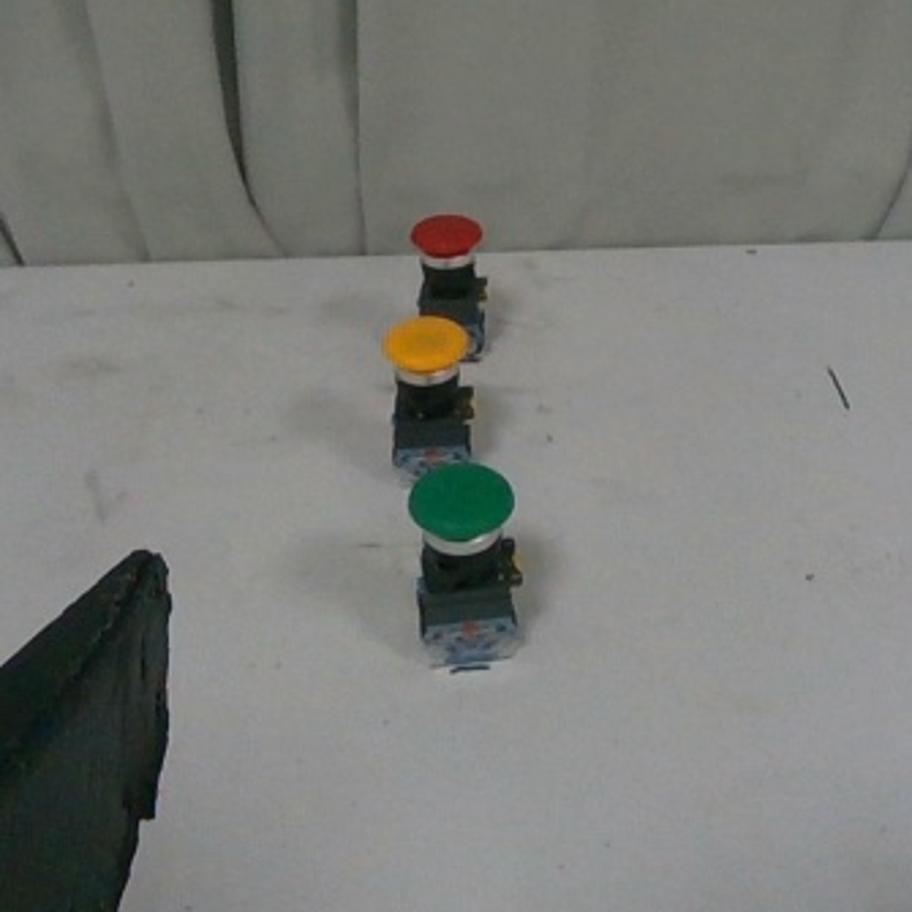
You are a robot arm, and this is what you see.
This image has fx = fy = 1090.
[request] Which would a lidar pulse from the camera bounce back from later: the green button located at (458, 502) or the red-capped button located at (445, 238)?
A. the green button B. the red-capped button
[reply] B. the red-capped button
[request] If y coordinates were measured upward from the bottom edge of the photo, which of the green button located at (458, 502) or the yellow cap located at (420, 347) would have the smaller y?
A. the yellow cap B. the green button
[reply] B. the green button
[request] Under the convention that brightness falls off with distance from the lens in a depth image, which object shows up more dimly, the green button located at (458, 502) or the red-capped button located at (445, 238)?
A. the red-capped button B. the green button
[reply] A. the red-capped button
